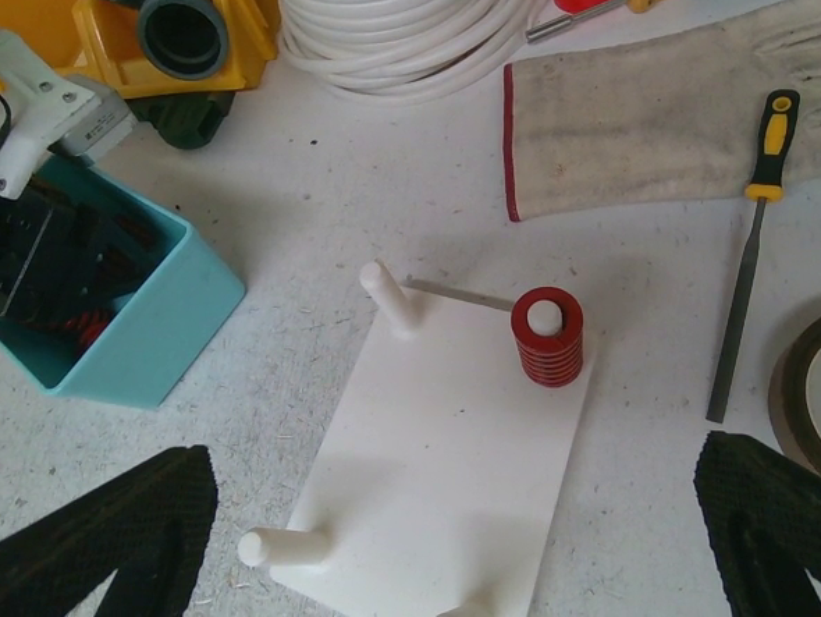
the screwdriver depth value: 10.4 inches.
L/R of the screwdriver w.r.t. gripper: Right.
the work glove distance (gripper tips): 11.4 inches.
